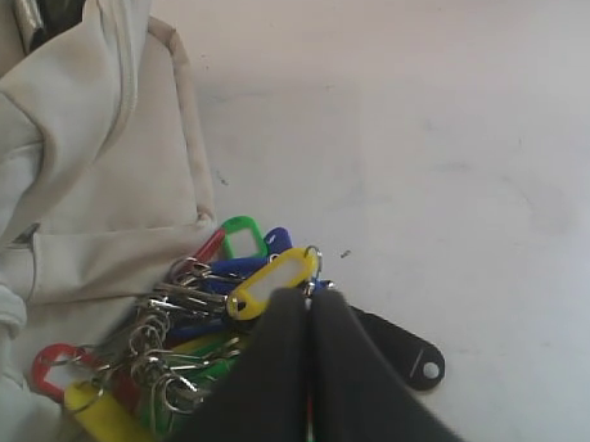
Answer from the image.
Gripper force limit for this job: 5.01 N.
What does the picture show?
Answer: A pile of colourful key tags with metal rings and clips lies beside cream fabric on a pale surface, with a dark gripper in front.
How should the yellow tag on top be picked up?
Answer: Grip it gently by its plastic edges and lift slowly, so its ring doesn't snag on the others.
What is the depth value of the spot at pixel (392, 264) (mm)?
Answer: Approximately 352mm
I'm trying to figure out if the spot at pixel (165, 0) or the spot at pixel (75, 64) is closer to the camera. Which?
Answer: The spot at pixel (75, 64)
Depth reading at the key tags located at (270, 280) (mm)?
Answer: Approximately 281mm
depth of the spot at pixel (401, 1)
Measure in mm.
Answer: Approximately 629mm
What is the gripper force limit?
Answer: 5.01 N
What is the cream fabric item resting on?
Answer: The cream fabric item is resting on the pale surface.
